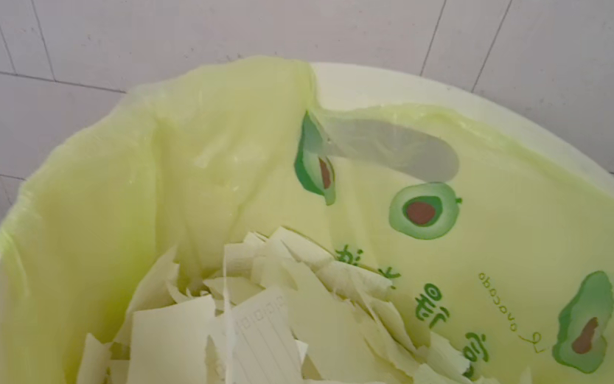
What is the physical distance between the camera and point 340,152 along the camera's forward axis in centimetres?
28.8

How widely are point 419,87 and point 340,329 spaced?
0.136 metres

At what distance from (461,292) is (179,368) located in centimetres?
17.5

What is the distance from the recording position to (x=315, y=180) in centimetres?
30.4

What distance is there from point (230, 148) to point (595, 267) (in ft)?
0.607

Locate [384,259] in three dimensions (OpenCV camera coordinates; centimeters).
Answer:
(4.7, 4.3, 33.1)

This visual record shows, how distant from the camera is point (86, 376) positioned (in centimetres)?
21.8

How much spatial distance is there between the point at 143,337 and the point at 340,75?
16.6 centimetres

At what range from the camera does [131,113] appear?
0.227 meters

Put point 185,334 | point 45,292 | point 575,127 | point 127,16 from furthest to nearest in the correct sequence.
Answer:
point 575,127 > point 127,16 > point 185,334 > point 45,292

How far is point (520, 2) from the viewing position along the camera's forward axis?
13.63 inches

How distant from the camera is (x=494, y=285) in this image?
29.4 centimetres

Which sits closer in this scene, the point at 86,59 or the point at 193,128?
the point at 193,128

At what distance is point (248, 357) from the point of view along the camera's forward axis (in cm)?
23.6

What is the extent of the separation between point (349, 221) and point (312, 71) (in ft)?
0.300

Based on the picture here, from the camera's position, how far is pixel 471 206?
28.9 centimetres

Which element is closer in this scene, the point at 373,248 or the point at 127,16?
the point at 373,248

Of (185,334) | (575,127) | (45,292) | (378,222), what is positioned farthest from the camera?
(575,127)

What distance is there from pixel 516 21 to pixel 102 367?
320 millimetres

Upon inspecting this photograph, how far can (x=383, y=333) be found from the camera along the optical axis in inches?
12.36

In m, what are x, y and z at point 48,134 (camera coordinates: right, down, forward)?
(-0.239, -0.049, 0.431)

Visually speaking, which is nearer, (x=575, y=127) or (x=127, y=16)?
(x=127, y=16)

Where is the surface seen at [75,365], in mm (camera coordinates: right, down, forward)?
(-110, 77, 214)
